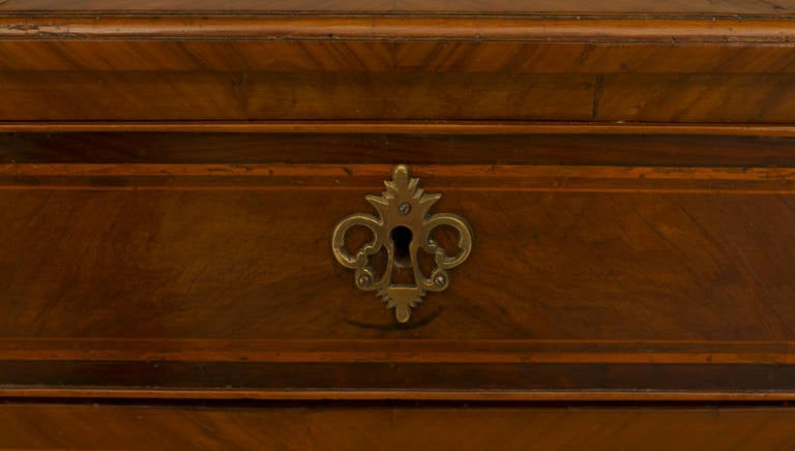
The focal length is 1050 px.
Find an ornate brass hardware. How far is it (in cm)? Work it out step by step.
Position in the image: (384, 233)
Edge pixels: (399, 320), (405, 164)
Size in the image = √((405 − 399)² + (320 − 164)²) = 156 px
Real size ≈ 8.0 cm
Distance from the camera = focal length × real size ÷ size in the image = 1050 × 8.0 ÷ 156 = 53.8 cm
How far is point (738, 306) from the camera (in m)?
0.554
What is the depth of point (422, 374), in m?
0.572
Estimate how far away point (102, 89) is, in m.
0.519
